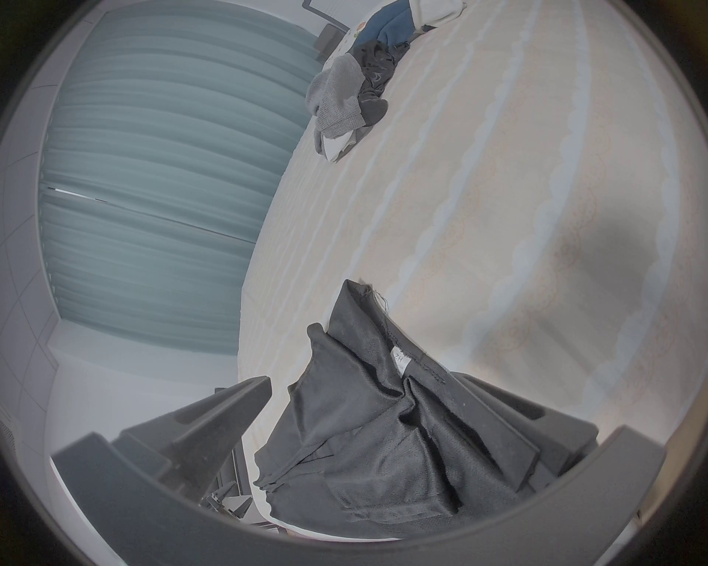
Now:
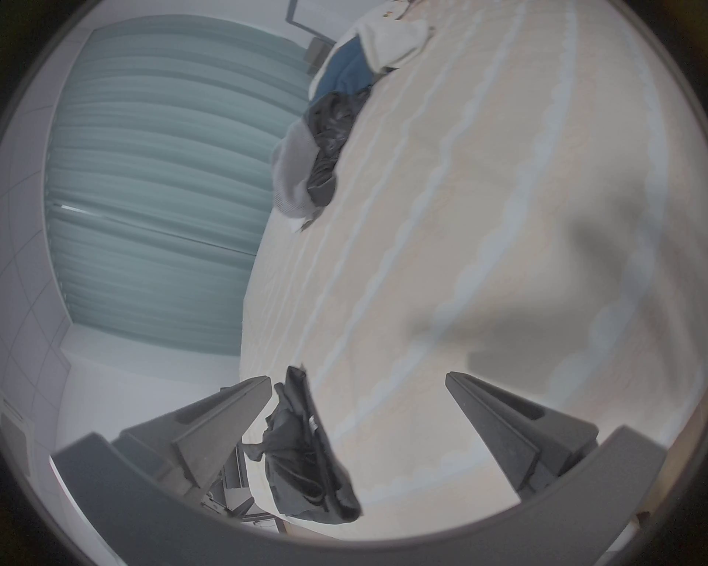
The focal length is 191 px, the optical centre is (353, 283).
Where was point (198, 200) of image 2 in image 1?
[200, 182]
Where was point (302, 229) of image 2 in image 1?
[339, 157]
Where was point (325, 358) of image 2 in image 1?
[421, 241]
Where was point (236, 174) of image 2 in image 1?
[242, 156]
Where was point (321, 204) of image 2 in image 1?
[370, 122]
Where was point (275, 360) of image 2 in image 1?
[301, 314]
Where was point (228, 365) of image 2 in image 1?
[225, 365]
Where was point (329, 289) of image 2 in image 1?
[407, 170]
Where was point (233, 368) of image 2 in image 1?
[231, 368]
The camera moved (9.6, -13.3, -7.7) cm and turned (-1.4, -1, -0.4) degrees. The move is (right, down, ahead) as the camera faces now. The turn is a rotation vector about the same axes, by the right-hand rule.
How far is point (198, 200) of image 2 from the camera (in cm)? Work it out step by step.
Match in image 1: (200, 182)
Lens distortion: too large to triangulate
Estimated depth ≈ 113.0 cm
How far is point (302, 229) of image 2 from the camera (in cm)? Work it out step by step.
Match in image 1: (339, 157)
Lens distortion: too large to triangulate
Estimated depth ≈ 41.8 cm
